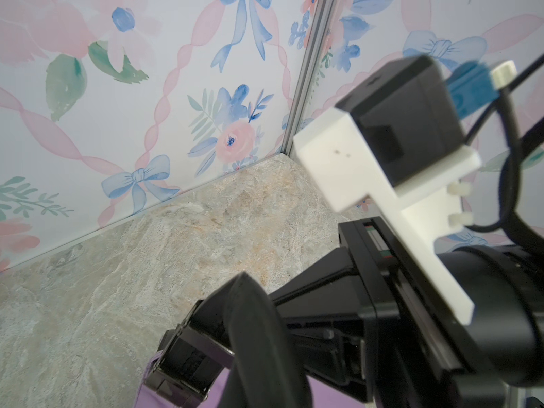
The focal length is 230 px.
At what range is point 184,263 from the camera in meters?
0.441

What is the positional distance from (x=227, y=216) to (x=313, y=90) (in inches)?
18.03

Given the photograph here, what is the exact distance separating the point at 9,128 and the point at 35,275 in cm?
22.9

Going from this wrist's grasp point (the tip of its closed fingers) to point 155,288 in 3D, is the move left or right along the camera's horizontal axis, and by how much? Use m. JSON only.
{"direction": "left", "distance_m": 0.206}

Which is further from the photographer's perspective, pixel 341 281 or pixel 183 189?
pixel 183 189

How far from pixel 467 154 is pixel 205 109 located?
0.519 m

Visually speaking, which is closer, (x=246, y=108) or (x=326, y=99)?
(x=246, y=108)

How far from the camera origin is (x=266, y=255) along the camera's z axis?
0.495m

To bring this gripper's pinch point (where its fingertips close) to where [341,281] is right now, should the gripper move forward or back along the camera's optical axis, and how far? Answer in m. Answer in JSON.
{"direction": "forward", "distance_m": 0.018}

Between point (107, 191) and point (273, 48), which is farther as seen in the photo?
point (273, 48)

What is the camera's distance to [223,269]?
451mm

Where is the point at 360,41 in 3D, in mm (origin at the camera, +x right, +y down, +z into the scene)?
(216, -377, 583)

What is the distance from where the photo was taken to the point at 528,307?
0.096 m

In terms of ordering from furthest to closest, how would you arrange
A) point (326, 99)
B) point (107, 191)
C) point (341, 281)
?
point (326, 99) → point (107, 191) → point (341, 281)

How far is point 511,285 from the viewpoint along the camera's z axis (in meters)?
0.102

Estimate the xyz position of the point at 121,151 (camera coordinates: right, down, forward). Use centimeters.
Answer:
(-28.9, -9.3, 42.0)

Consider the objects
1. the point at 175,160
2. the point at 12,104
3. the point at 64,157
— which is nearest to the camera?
the point at 12,104

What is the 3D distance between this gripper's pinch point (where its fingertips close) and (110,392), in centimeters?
34.7

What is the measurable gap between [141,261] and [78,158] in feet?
0.657

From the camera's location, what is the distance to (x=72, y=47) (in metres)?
0.299

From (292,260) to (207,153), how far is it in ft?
1.082

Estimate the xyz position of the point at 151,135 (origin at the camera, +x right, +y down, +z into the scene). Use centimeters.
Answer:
(-24.4, -12.9, 44.7)

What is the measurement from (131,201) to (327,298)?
0.515 meters

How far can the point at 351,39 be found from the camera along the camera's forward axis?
1.950 ft

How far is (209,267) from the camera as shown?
0.448m

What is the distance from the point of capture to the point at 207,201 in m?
0.568

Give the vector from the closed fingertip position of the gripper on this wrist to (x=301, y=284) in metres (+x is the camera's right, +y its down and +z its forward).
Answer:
(0.021, -0.011, 0.030)
